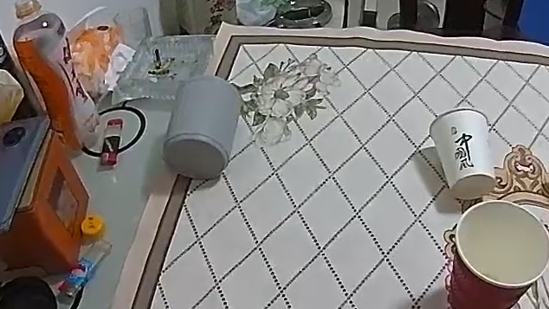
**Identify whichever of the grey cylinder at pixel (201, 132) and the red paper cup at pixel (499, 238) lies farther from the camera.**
the grey cylinder

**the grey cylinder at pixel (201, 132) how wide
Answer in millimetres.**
~75 mm

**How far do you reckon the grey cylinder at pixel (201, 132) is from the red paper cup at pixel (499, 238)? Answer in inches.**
~13.2 in

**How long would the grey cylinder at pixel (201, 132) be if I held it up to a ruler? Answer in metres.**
~0.125 m

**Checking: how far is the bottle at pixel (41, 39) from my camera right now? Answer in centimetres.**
~55.2 cm

